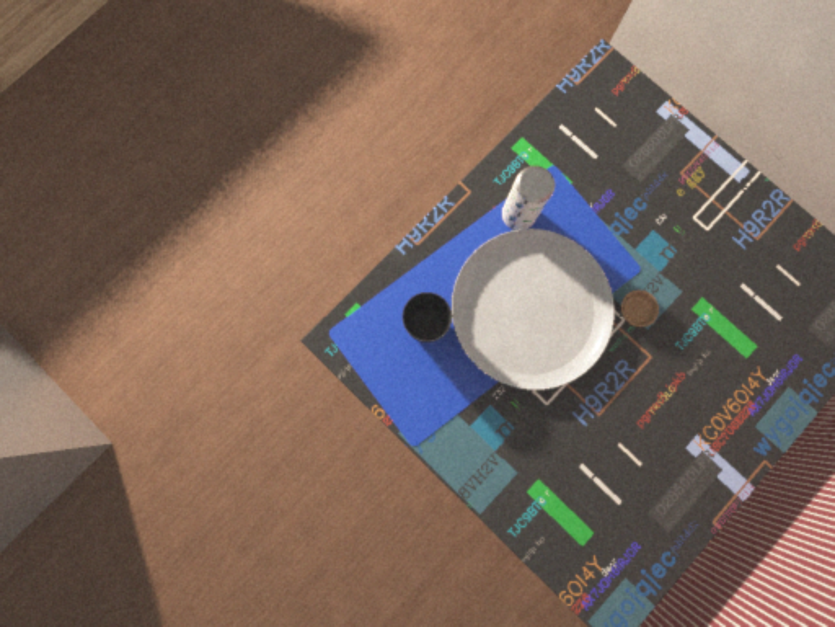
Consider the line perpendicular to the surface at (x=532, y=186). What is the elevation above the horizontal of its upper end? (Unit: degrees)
89 deg
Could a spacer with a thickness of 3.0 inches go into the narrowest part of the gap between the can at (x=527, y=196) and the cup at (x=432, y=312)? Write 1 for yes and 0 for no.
1
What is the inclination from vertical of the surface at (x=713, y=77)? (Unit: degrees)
0 deg
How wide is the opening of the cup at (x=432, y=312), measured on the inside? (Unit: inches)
2.6 inches
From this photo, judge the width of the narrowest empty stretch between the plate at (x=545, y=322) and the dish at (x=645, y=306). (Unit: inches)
0.8 inches
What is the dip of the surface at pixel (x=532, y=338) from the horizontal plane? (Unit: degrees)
0 deg
